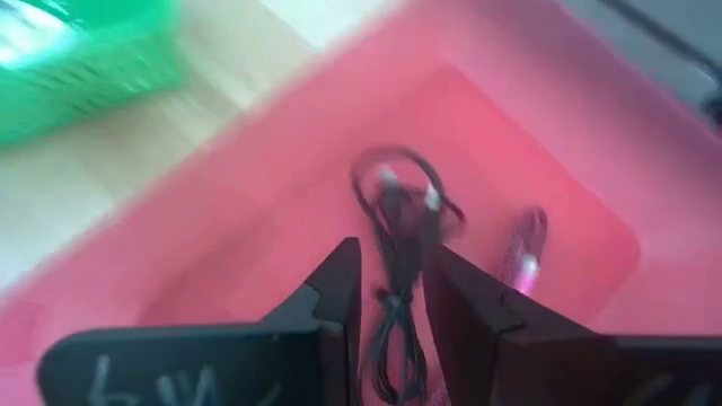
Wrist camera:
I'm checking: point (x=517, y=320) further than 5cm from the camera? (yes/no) Yes
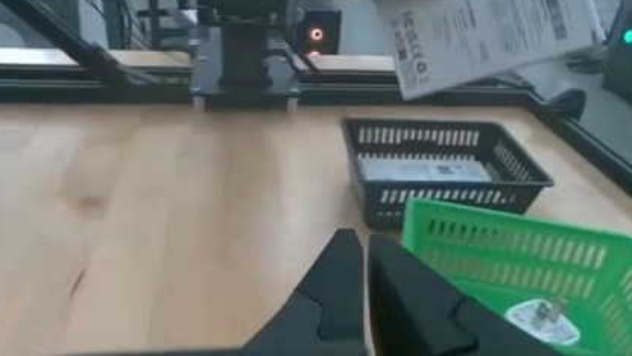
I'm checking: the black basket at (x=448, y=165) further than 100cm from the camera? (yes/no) No
